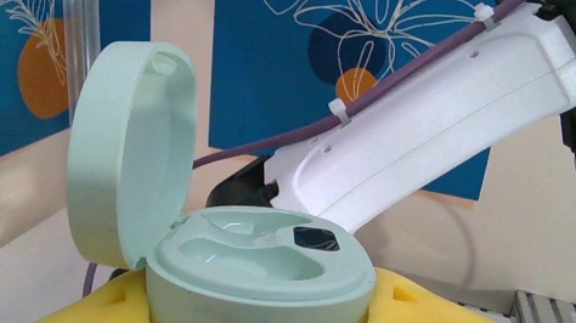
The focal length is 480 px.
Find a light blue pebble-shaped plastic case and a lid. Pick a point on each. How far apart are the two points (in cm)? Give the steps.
Light blue pebble-shaped plastic case: at (260, 290), depth: about 6.7 cm
Lid: at (139, 168), depth: about 9.7 cm
Difference in the image plane: about 2.8 cm
Depth difference = 9.7 - 6.7 = 3.0 cm
Total distance = sqrt(difference in the image plane^2 + depth difference^2) = sqrt(2.8^2 + 3.0^2) = 4.1 cm
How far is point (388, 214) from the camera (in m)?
0.718
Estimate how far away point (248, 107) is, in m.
0.753
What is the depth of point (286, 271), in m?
0.081
